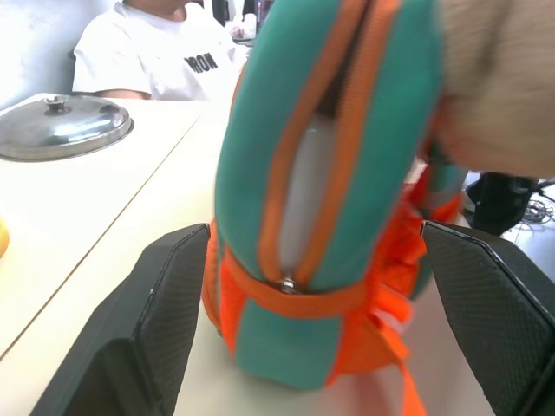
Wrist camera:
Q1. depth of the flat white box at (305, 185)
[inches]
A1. 4.7 in.

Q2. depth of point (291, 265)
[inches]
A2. 5.4 in.

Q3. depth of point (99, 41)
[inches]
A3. 30.3 in.

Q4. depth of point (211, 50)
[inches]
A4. 35.0 in.

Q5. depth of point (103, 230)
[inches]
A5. 14.6 in.

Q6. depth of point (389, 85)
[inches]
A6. 3.8 in.

